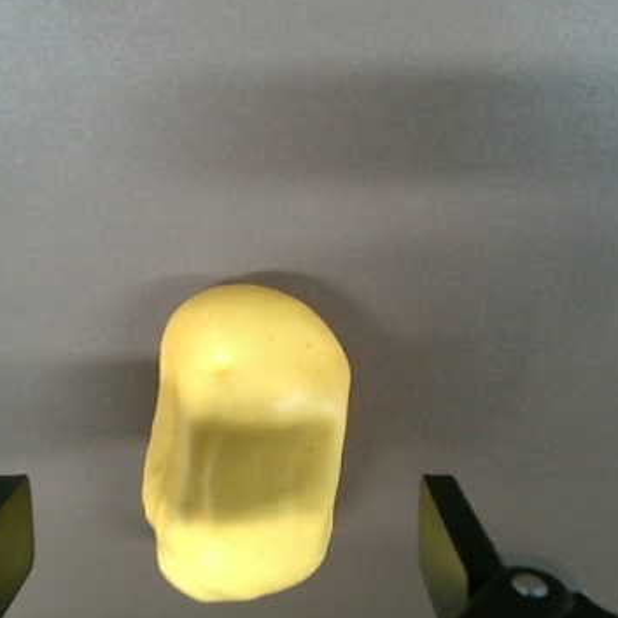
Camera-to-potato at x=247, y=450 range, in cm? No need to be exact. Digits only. 17
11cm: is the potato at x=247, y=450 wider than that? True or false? false
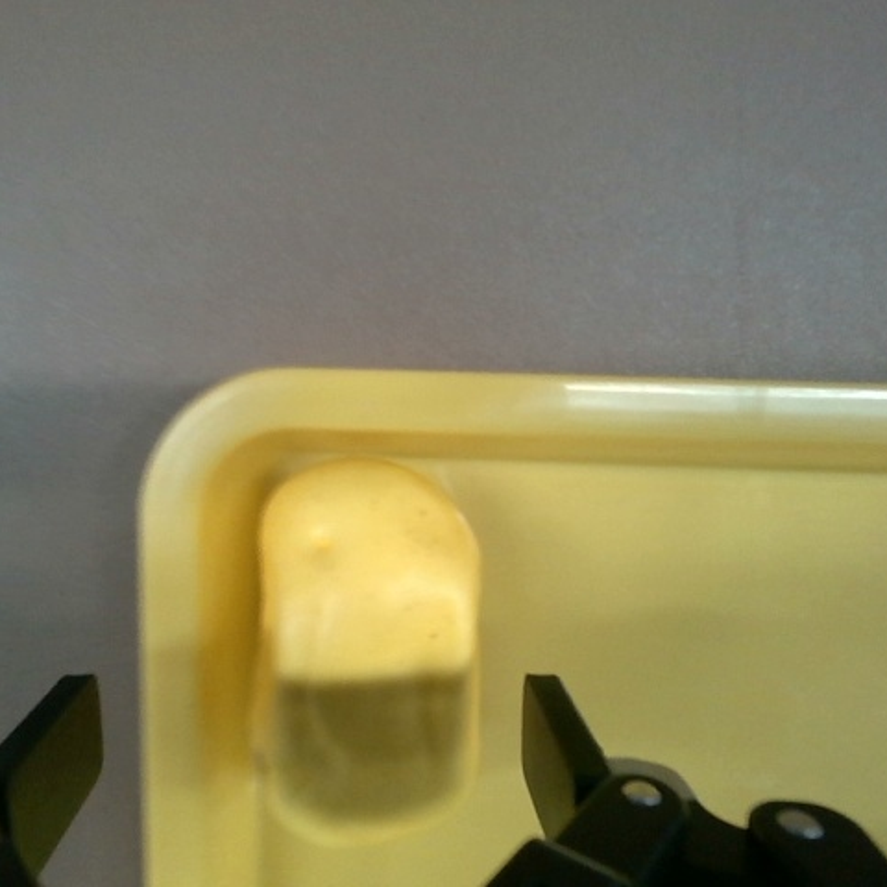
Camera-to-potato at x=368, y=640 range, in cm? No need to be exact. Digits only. 17
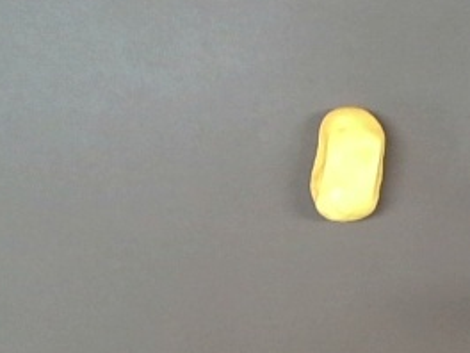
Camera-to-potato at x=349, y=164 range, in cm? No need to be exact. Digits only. 55
